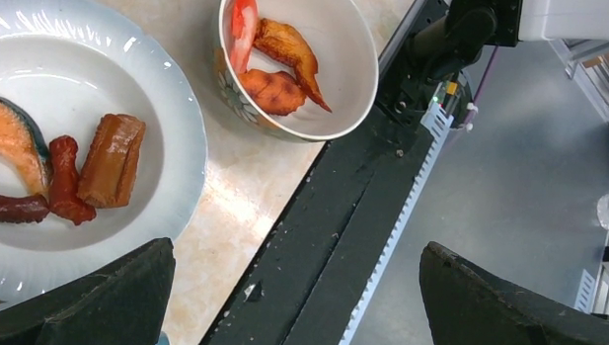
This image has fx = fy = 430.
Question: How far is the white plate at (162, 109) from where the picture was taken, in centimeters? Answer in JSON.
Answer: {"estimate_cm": 32.2}

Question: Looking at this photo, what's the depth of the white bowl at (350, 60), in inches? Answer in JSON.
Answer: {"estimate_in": 16.2}

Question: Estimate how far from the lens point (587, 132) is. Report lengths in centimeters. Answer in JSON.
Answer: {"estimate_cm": 74.0}

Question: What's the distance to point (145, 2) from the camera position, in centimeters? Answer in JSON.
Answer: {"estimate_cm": 36.8}

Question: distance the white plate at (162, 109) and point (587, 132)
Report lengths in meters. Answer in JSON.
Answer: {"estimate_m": 0.723}

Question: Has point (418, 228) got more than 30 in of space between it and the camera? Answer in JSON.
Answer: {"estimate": false}

